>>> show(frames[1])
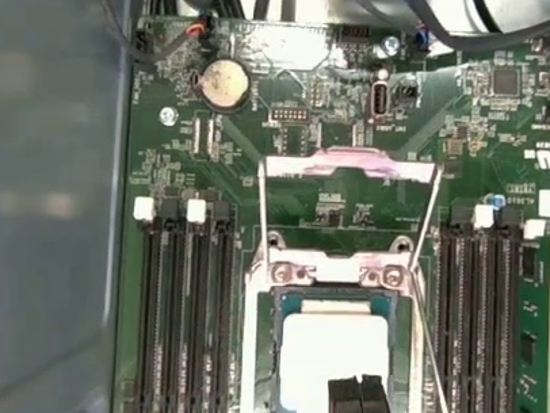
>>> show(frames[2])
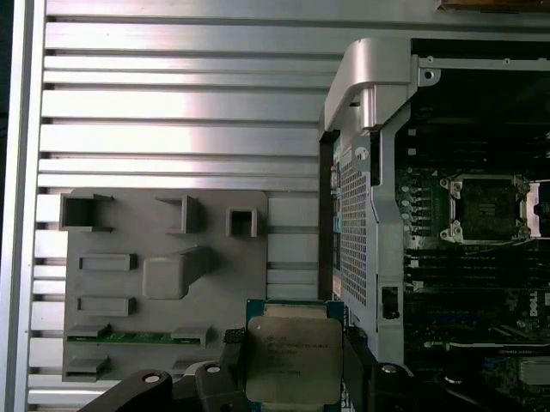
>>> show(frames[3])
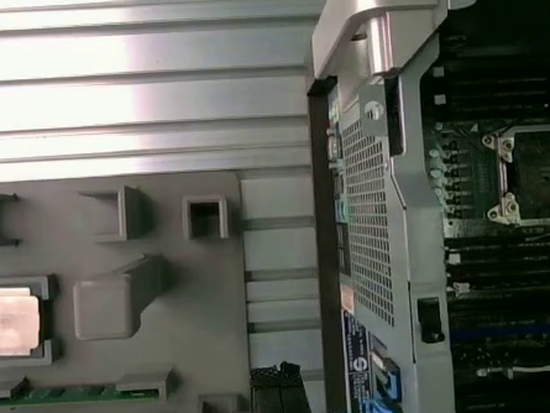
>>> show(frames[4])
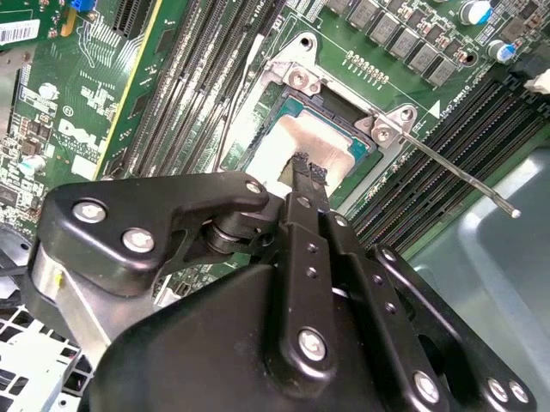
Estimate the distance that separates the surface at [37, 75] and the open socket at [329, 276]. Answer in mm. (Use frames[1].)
130 millimetres
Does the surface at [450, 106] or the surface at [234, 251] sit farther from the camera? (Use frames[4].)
The surface at [450, 106]
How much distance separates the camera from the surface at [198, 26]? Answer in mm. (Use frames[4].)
141 millimetres
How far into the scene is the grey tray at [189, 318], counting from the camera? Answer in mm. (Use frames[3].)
371 millimetres
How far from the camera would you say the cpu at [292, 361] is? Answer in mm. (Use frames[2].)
150 millimetres
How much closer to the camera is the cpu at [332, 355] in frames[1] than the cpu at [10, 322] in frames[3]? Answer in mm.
127 millimetres
